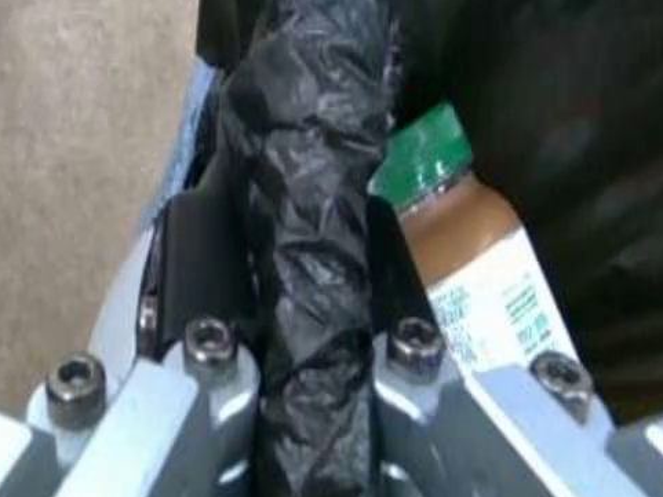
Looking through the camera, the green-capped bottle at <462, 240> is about 23.6 cm away.
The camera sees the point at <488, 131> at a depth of 24.4 cm.
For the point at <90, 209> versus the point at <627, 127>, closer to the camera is the point at <627, 127>.
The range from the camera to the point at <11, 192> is 49.6 cm.
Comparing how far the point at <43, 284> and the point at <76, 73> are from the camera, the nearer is the point at <43, 284>.
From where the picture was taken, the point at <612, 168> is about 23.8 cm away.
